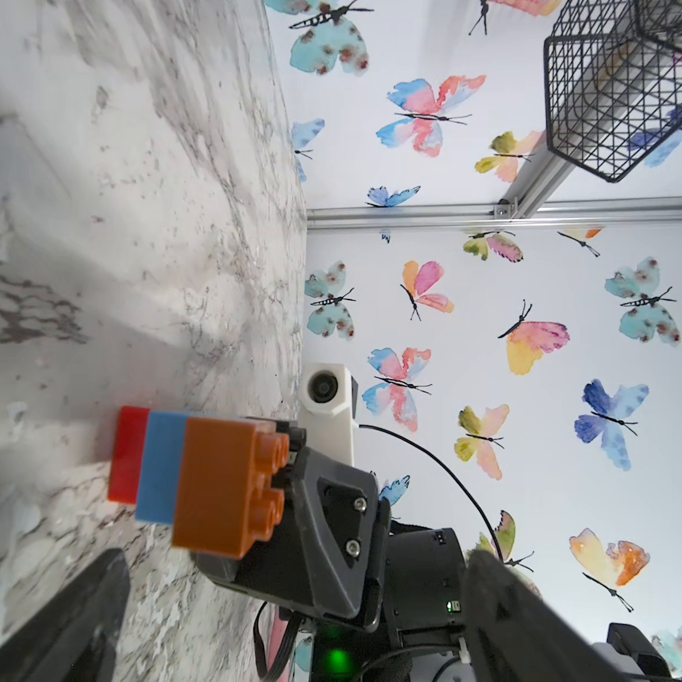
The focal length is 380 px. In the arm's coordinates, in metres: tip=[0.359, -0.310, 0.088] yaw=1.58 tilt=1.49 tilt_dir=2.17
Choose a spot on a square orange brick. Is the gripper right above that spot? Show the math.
Square orange brick: pixel (224, 487)
Spot straight below the gripper: (21, 553)
Gap right in the image ≈ -0.005 m (measured in the arm's xy plane; from this camera angle, the point appears right of the landing spot)
Gap up in the image ≈ 0.018 m
Image right, in the arm's axes = (cos(yaw), sin(yaw)) = (cos(1.58), sin(1.58)) = (-0.009, 1.000)
Image up, in the arm's axes = (-sin(yaw), cos(yaw)) = (-1.000, -0.009)
Move = gap right · image right + gap up · image up = -0.005 · (-0.009, 1.000) + 0.018 · (-1.000, -0.009) = (-0.018, -0.005) m
New position = tip + move = (0.359, -0.310) + (-0.018, -0.005) = (0.341, -0.315) m
Distance to move = √((-0.018)² + (-0.005)²) = 0.019 m
Lined up (within 0.02 m)? 0.019 < 0.02, so yes
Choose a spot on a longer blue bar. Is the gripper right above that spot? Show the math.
Longer blue bar: pixel (162, 467)
Spot straight below the gripper: (21, 553)
Gap right in the image ≈ 0.012 m
Gap up in the image ≈ 0.020 m
Image right, in the arm's axes = (cos(yaw), sin(yaw)) = (cos(1.58), sin(1.58)) = (-0.009, 1.000)
Image up, in the arm's axes = (-sin(yaw), cos(yaw)) = (-1.000, -0.009)
Move = gap right · image right + gap up · image up = 0.012 · (-0.009, 1.000) + 0.020 · (-1.000, -0.009) = (-0.020, 0.012) m
New position = tip + move = (0.359, -0.310) + (-0.020, 0.012) = (0.339, -0.298) m
Distance to move = √((-0.020)² + 0.012²) = 0.023 m
Lined up (within 0.02 m)? 0.023 ≥ 0.02, so no
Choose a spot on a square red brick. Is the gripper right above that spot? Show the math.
Square red brick: pixel (128, 456)
Spot straight below the gripper: (21, 553)
Gap right in the image ≈ 0.036 m
Gap up in the image ≈ 0.019 m
Image right, in the arm's axes = (cos(yaw), sin(yaw)) = (cos(1.58), sin(1.58)) = (-0.009, 1.000)
Image up, in the arm's axes = (-sin(yaw), cos(yaw)) = (-1.000, -0.009)
Move = gap right · image right + gap up · image up = 0.036 · (-0.009, 1.000) + 0.019 · (-1.000, -0.009) = (-0.019, 0.036) m
New position = tip + move = (0.359, -0.310) + (-0.019, 0.036) = (0.340, -0.274) m
Distance to move = √((-0.019)² + 0.036²) = 0.041 m
Lined up (within 0.02 m)? 0.041 ≥ 0.02, so no
